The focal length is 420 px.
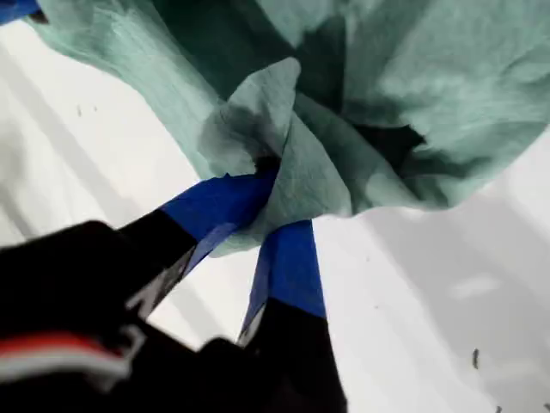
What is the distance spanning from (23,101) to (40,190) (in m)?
0.081

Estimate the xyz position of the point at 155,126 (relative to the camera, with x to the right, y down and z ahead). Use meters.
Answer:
(-0.075, -0.052, 0.271)

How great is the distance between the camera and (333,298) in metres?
0.244

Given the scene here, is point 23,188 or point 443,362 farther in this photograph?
point 23,188

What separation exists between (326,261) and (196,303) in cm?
12.7

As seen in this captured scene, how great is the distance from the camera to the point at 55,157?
0.349 metres

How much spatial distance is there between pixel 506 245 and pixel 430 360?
0.079 m

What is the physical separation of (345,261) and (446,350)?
0.219 feet

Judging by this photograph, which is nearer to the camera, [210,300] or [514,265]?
[514,265]

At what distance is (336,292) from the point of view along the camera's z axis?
0.791ft

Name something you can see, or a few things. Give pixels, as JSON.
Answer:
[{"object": "t-shirt", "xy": [412, 103]}]

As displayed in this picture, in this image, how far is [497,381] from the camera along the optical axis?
0.680ft

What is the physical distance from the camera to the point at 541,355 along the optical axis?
19.0cm

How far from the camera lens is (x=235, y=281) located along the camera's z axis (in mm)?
285

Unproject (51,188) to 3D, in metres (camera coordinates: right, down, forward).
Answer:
(-0.193, -0.016, 0.371)

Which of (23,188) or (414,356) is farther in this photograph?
(23,188)

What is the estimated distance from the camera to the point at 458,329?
8.19 inches

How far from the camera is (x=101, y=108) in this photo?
29.4cm
